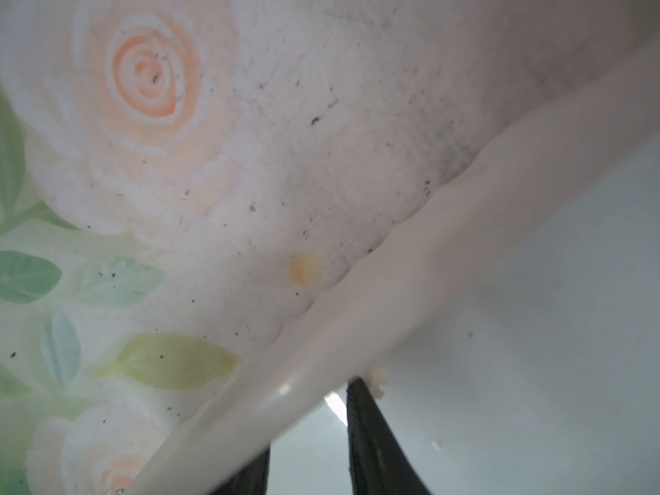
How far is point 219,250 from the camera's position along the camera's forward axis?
101 mm

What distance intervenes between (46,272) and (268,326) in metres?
0.096

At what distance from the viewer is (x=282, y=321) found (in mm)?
105

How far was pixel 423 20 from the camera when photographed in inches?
3.24

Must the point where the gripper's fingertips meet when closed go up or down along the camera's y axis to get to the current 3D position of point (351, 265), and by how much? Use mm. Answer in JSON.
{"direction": "up", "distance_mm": 42}

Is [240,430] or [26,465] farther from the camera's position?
[26,465]

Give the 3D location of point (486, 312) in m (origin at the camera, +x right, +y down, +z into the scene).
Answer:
(0.052, 0.020, 0.099)

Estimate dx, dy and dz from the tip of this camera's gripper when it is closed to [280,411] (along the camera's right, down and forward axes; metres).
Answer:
(-0.012, 0.010, 0.011)

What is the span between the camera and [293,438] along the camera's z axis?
0.376ft

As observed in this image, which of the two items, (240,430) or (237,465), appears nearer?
(237,465)

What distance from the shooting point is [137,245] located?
4.06 inches

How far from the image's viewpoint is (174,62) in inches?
3.48

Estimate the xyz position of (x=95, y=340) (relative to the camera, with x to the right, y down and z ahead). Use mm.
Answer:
(-101, 37, 113)

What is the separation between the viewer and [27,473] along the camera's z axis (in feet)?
0.436

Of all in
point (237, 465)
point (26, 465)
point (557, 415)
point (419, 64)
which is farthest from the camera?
point (26, 465)

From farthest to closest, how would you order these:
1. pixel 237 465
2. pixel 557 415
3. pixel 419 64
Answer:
pixel 557 415, pixel 419 64, pixel 237 465

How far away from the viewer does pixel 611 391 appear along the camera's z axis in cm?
10.3

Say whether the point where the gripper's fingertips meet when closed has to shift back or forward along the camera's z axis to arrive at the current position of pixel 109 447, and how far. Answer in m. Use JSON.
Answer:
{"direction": "forward", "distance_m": 0.030}

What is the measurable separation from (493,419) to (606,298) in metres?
0.053

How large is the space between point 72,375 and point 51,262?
49 millimetres

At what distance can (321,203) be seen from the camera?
3.76 inches

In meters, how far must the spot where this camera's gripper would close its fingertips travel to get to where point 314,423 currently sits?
0.024

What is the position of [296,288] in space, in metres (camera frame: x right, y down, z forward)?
(-0.013, 0.014, 0.102)

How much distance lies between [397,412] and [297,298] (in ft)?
0.183

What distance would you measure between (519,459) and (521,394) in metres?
0.026

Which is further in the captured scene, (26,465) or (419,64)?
(26,465)
